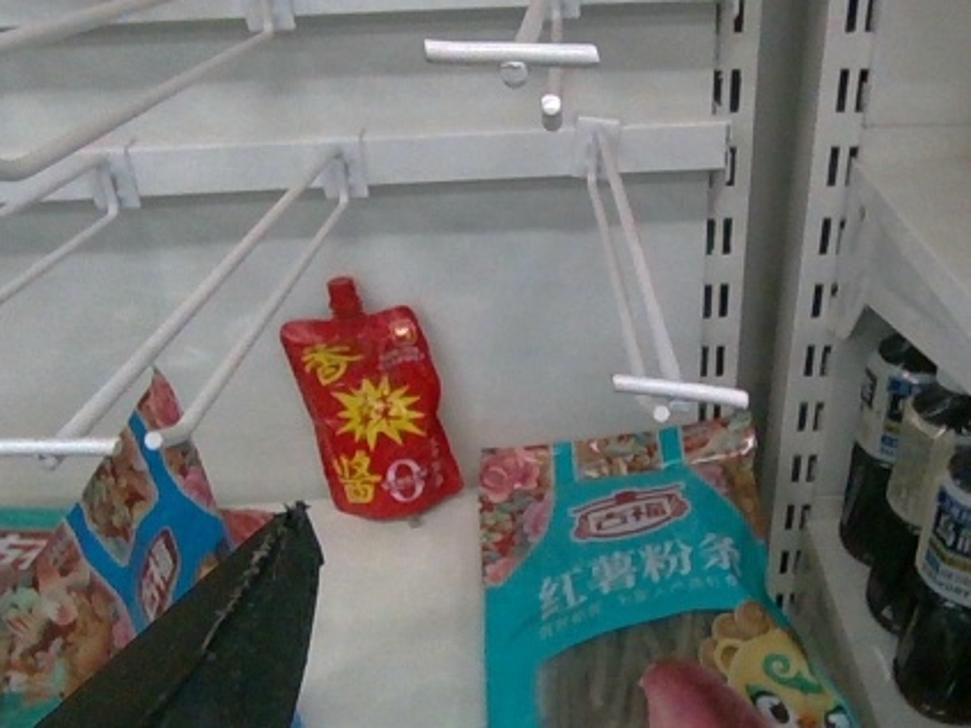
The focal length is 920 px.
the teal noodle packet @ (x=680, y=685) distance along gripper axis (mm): 239
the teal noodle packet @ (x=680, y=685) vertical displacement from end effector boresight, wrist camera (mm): down 315
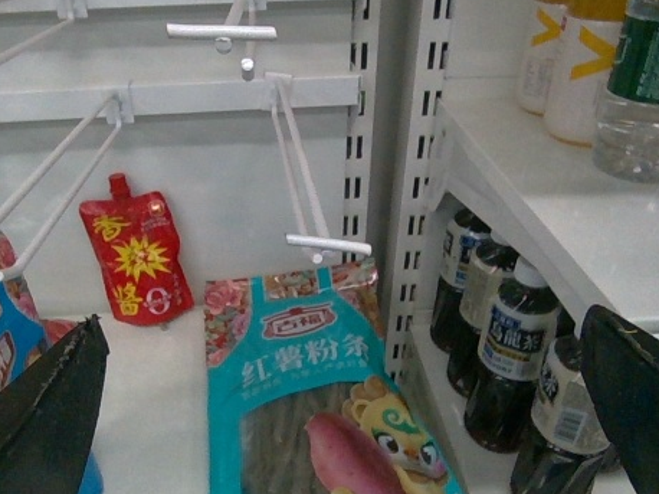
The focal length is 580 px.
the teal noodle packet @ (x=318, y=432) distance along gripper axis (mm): 238
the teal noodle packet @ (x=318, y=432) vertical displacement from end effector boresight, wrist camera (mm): down 316
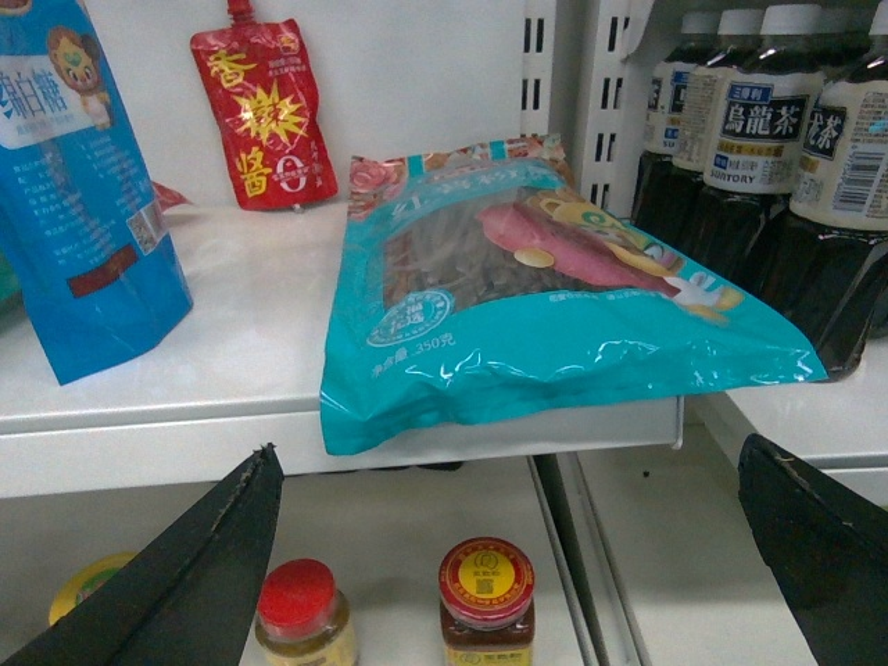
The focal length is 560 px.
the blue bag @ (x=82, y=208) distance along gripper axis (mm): 181
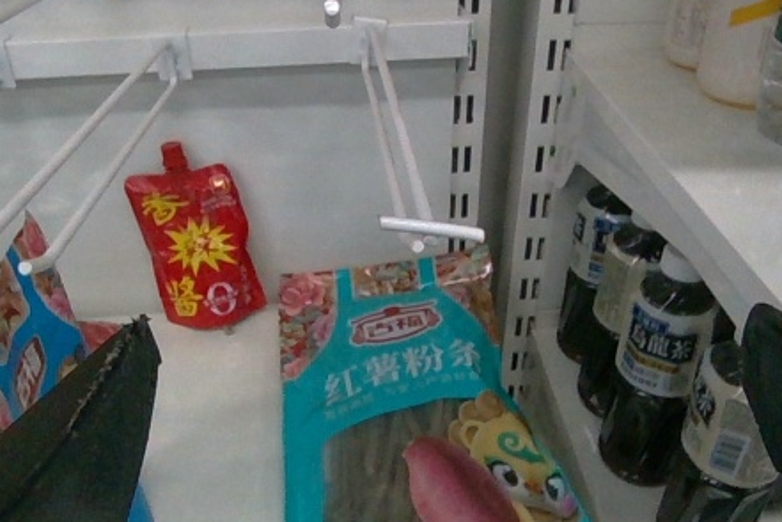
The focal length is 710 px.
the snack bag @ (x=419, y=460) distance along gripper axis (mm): 238
